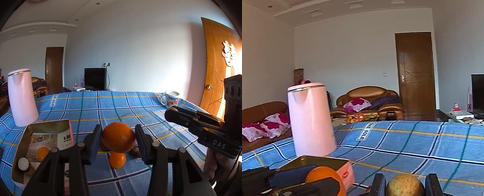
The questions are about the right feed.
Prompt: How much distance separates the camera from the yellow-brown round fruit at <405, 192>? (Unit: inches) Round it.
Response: 4 inches

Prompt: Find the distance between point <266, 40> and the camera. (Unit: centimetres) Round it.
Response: 362 centimetres

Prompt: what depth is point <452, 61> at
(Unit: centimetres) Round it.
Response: 312 centimetres

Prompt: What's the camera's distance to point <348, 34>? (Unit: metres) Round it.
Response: 4.51 metres

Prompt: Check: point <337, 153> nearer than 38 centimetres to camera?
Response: no

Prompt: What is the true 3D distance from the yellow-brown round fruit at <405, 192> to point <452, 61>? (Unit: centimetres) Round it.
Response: 348 centimetres

